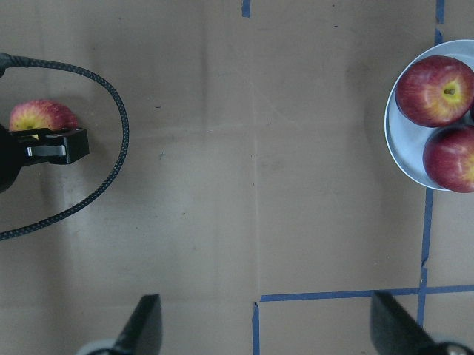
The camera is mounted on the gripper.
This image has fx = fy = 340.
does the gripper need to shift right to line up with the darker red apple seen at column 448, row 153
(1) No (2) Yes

(2)

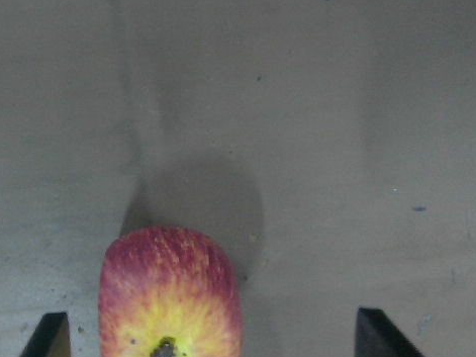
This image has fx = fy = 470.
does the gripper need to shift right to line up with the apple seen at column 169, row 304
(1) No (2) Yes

(1)

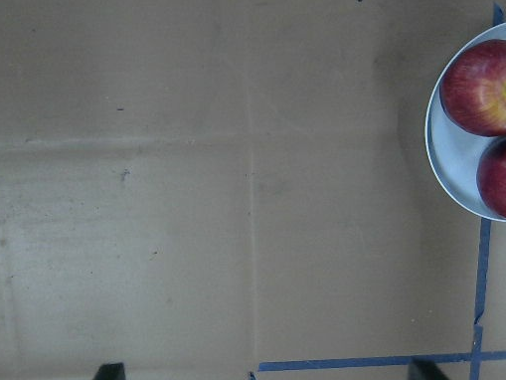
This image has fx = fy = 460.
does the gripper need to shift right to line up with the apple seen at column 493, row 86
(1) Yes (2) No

(1)

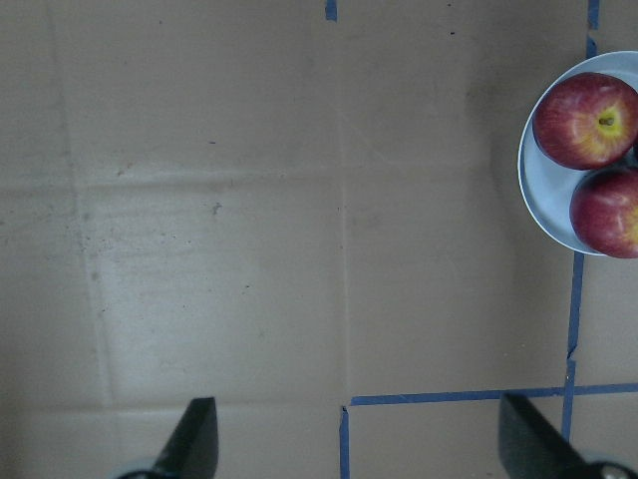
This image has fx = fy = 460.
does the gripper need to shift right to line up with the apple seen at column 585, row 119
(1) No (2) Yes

(2)

